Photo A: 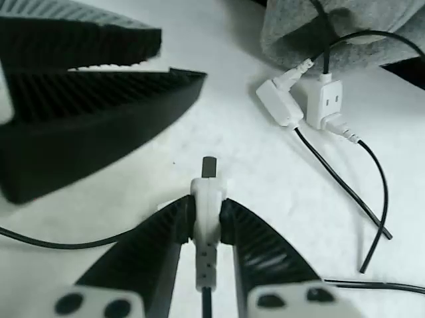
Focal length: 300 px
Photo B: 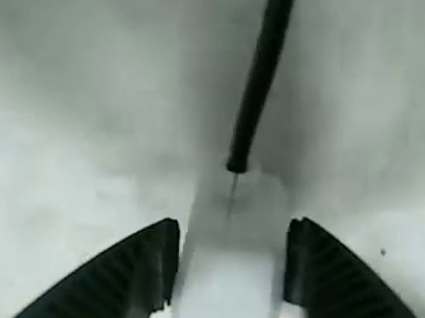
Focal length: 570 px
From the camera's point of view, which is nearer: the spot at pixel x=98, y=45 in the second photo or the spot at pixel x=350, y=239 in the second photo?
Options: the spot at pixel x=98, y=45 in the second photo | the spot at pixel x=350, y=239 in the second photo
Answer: the spot at pixel x=98, y=45 in the second photo
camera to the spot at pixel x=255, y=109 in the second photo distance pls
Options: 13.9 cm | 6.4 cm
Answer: 13.9 cm
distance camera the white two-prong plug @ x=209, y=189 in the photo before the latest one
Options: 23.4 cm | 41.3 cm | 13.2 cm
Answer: 13.2 cm
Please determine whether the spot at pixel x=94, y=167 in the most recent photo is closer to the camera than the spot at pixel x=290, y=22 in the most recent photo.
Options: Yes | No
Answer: No
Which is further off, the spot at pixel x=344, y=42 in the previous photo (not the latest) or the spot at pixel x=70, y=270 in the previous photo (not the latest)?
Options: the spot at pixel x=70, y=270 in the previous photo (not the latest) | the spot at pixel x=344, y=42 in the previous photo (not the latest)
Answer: the spot at pixel x=344, y=42 in the previous photo (not the latest)
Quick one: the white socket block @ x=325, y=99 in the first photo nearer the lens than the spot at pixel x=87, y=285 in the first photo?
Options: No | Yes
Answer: No
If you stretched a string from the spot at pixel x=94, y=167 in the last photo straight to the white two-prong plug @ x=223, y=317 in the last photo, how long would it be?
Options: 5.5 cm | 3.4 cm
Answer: 5.5 cm
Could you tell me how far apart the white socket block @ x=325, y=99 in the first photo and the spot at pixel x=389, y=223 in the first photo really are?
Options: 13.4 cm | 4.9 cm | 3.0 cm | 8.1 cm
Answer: 13.4 cm
